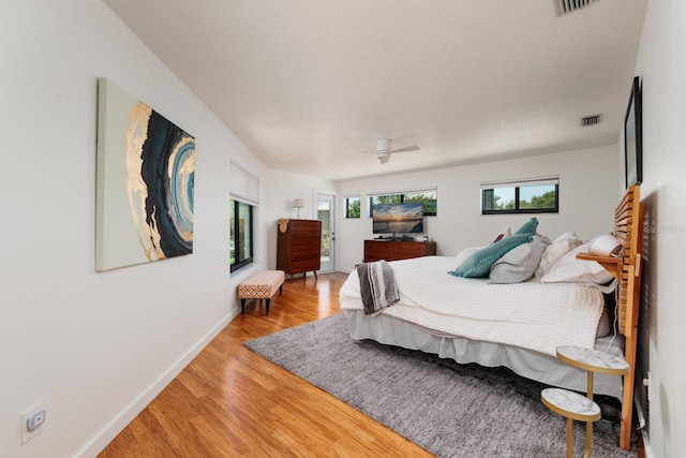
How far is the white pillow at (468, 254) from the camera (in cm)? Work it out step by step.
Edges: (456, 267), (483, 246)
True size ≈ 33.9 cm
Size in pixels = √((483 - 456)² + (267 - 246)²) = 34 px
Focal length ≈ 290 px
Distance = focal length × true size / size in pixels = 290 × 33.9 / 34 = 289.1 cm
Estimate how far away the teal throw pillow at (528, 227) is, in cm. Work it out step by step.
Edges: (515, 235), (536, 217)
True size ≈ 24.9 cm
Size in pixels = √((536 - 515)² + (235 - 217)²) = 28 px
Distance = focal length × true size / size in pixels = 290 × 24.9 / 28 = 257.9 cm
